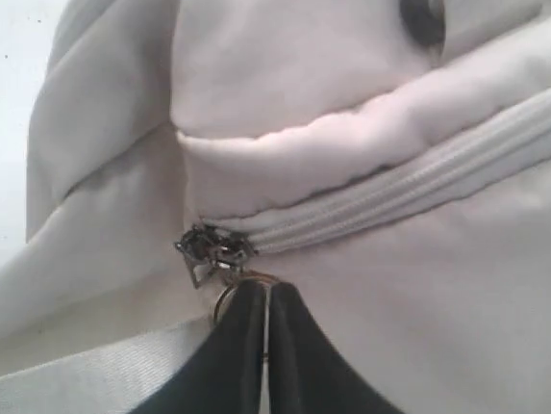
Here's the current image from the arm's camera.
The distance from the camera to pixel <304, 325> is 0.095 metres.
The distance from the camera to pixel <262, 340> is 0.099 metres.
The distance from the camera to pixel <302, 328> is 0.093 metres.
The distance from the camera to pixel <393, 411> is 0.070 metres.
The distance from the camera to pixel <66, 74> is 0.141 metres.
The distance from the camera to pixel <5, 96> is 0.281 metres.
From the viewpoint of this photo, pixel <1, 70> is 0.284 metres away.
